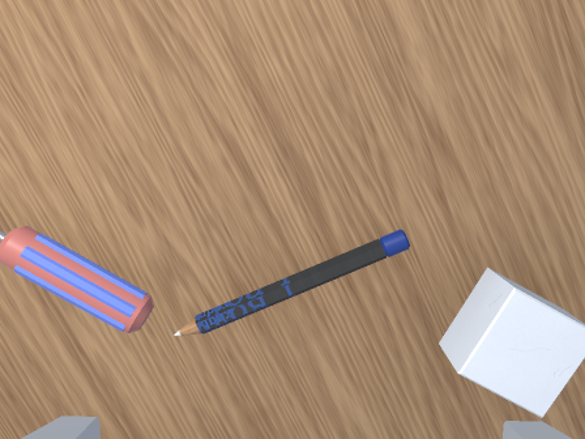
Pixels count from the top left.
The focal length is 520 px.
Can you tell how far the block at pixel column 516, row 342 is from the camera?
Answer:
193mm
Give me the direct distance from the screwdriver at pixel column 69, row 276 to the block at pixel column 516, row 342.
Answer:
174mm
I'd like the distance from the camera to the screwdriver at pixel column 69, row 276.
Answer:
204mm
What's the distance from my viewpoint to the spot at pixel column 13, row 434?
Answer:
236mm
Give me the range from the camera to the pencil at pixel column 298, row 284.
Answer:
213mm
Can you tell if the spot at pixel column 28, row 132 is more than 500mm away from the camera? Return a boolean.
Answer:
false
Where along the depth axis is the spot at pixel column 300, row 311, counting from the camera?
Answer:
224mm
